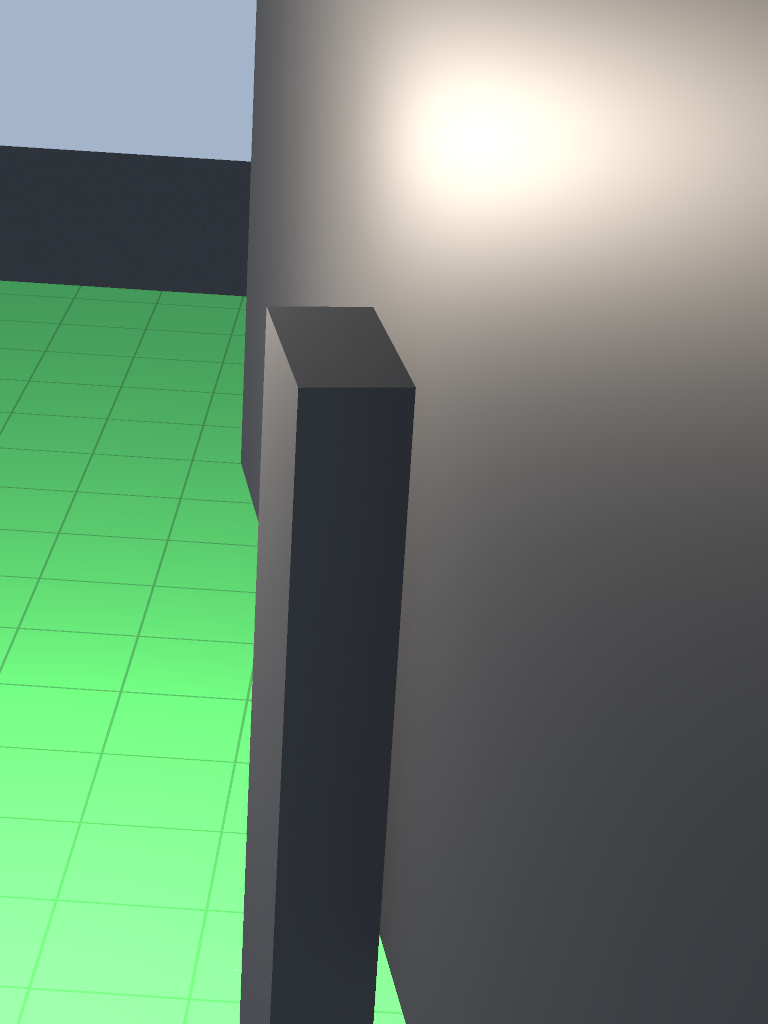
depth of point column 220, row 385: 1284 millimeters
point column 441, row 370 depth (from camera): 447 millimeters
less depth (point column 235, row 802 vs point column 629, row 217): point column 629, row 217
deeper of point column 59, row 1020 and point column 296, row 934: point column 59, row 1020
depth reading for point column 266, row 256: 720 millimeters
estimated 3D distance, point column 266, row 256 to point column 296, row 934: 275 millimeters
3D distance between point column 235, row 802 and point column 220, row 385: 473 millimeters
